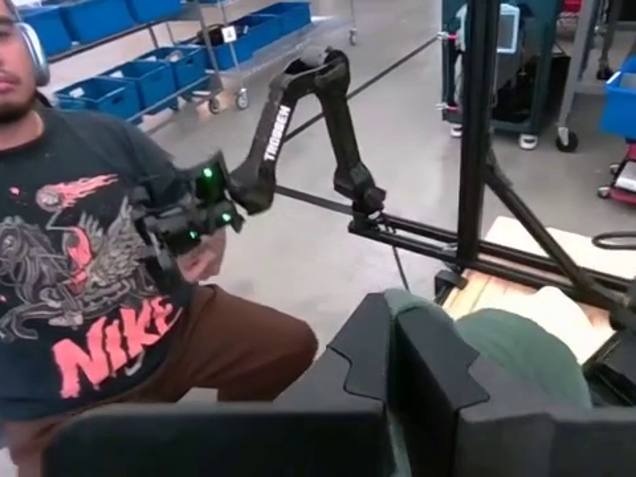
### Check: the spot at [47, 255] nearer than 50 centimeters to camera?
no

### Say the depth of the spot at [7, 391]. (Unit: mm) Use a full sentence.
Looking through the camera, the spot at [7, 391] is about 797 millimeters away.

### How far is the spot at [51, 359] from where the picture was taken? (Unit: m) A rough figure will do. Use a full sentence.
The spot at [51, 359] has a depth from the camera of 0.77 meters.

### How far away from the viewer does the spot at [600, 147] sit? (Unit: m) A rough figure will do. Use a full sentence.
In camera coordinates, the spot at [600, 147] has a depth of 2.34 meters.

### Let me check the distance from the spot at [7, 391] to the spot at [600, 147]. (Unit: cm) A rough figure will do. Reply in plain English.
Straight-line distance, the spot at [7, 391] to the spot at [600, 147]: 279 centimeters.

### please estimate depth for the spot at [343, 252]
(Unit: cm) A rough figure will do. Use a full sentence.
The z-distance from the camera to the spot at [343, 252] is 203 centimeters.

